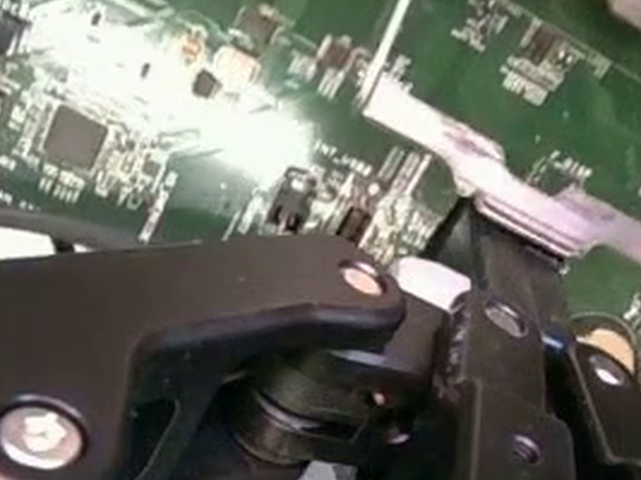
Q1. Which one is more distant from the lens: the spot at pixel column 44, row 325 or the spot at pixel column 634, row 97?
A1. The spot at pixel column 634, row 97.

Q2. What's the depth to the spot at pixel column 402, row 346?
A2. Approx. 4.8 in.

Q3. What's the z-distance of the spot at pixel column 418, row 54 from the camera?
A3. Approx. 7.7 in.

